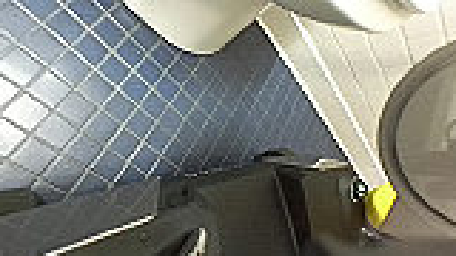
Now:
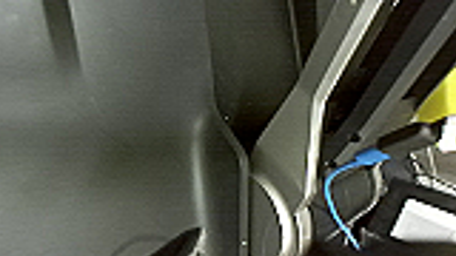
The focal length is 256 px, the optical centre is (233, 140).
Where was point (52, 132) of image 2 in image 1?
out of view
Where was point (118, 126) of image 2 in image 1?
out of view
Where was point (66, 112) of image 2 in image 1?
out of view
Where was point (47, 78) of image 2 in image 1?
out of view
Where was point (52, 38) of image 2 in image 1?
out of view
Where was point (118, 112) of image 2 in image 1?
out of view
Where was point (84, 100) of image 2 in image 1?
out of view
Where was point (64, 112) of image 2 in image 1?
out of view
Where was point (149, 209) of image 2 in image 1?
out of view
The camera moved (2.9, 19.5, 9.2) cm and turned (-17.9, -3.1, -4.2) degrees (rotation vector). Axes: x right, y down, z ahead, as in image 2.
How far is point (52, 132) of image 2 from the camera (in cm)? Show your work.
Match in image 1: out of view, so can't triangulate
Depth by eye: about 19.4 cm
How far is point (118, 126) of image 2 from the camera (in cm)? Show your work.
Match in image 1: out of view, so can't triangulate
Depth by eye: about 22.3 cm
